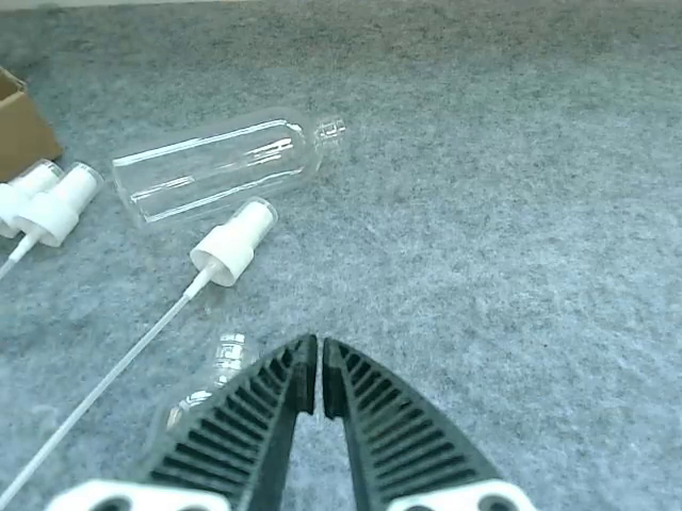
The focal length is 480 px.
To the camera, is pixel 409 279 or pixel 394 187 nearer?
pixel 409 279

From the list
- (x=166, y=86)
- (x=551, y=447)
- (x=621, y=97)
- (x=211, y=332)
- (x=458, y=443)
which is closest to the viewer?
(x=458, y=443)

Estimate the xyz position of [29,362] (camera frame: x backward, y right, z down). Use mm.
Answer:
(-198, -134, 44)

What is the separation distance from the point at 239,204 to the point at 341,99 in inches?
3.99

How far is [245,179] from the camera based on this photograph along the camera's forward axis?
0.259m

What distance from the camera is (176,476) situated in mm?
79

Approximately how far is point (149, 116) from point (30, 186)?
85mm

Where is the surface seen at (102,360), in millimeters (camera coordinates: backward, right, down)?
(-197, -103, 43)

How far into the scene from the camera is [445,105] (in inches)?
11.40

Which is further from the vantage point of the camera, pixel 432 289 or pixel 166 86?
pixel 166 86

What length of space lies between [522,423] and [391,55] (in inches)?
9.81

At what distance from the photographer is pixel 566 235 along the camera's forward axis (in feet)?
0.738

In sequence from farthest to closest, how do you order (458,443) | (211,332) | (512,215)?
(512,215) → (211,332) → (458,443)

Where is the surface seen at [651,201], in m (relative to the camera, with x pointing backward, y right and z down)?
(-0.236, 0.146, -0.026)

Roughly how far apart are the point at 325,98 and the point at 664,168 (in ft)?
0.633

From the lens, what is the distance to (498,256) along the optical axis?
22.0cm

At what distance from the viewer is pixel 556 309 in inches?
7.94

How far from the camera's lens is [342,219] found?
23.8 cm

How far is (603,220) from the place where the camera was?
23.0 cm

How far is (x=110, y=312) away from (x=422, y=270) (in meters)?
0.139

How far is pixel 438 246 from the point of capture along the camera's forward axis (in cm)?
22.5

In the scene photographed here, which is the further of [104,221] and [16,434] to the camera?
[104,221]
